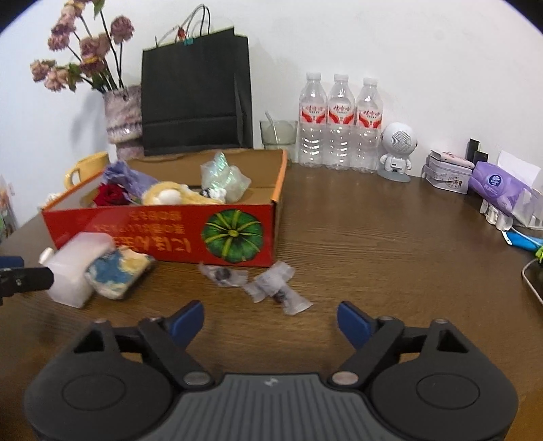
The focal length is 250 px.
<question>Is distance camera to pixel (374, 387) smaller than 10 cm?</question>
<answer>Yep.</answer>
<question>Tell me the distance from the viewpoint to pixel (175, 363). Give it in cm.</question>
<answer>6.1</answer>
<question>Roughly how much farther back than pixel (281, 54) is pixel (85, 83) in cm?</question>
<answer>8.1</answer>
<question>Depth check: is pixel (138, 152) in front of pixel (170, 327) from the camera's point of view?</question>
<answer>Nope.</answer>
<question>From the camera, how far is pixel (141, 152) in cm?</question>
<answer>57.8</answer>
